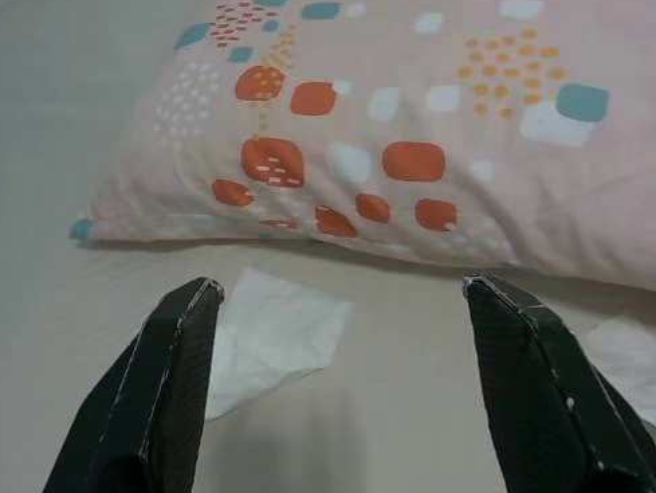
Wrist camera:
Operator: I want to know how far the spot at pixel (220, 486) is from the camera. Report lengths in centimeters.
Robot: 35.2 cm or so.
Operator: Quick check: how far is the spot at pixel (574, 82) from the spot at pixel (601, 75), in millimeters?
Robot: About 14 mm.
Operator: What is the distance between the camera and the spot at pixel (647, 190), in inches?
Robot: Approximately 11.1 in.
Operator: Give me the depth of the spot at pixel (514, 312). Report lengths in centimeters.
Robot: That's 9.1 cm.
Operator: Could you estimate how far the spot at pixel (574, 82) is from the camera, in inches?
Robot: 11.7 in from the camera.
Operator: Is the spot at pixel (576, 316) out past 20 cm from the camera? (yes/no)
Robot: Yes.
